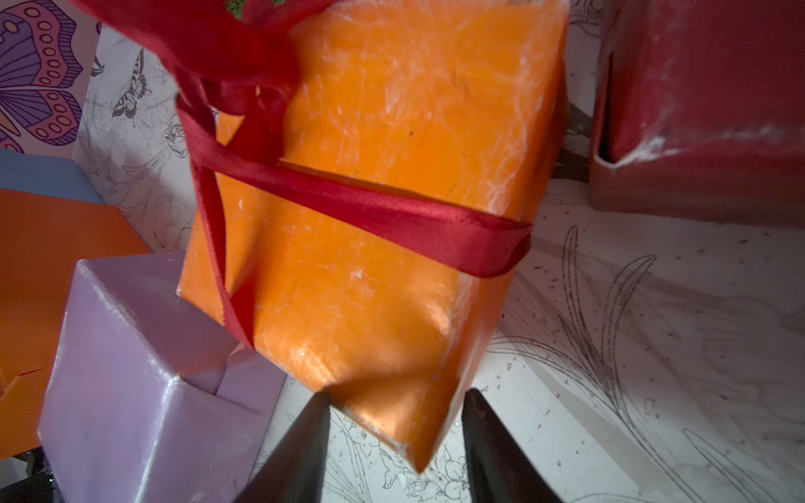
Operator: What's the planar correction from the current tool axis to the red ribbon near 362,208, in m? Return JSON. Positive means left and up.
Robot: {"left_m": 0.011, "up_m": 0.058}
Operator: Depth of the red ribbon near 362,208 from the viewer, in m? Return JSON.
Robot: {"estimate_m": 0.088}
